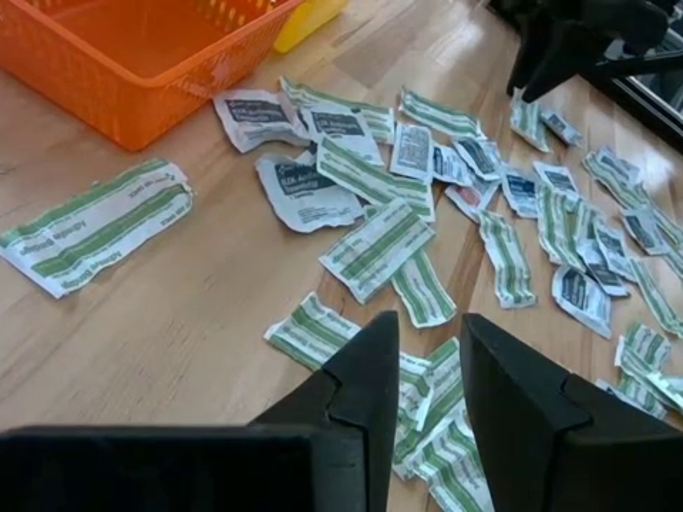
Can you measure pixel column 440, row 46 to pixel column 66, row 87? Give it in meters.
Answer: roughly 0.380m
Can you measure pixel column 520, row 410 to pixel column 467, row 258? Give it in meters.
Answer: roughly 0.250m
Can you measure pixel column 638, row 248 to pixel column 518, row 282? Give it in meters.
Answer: roughly 0.200m
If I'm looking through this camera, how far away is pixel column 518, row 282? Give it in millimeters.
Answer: Close to 312mm.
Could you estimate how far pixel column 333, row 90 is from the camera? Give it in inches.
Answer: Looks like 13.9in.
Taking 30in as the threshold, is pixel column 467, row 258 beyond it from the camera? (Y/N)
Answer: N.
